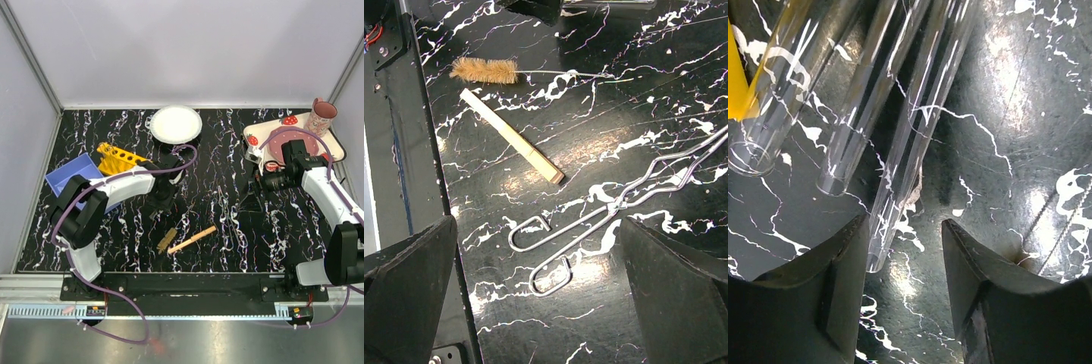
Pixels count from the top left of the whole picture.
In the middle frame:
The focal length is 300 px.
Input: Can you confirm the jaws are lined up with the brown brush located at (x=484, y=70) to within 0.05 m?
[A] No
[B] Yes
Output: A
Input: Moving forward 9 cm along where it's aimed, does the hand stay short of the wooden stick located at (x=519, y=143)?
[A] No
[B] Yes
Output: B
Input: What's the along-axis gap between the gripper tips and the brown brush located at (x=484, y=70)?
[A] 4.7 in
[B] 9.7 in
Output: B
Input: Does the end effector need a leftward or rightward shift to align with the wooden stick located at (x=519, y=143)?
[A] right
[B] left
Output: B
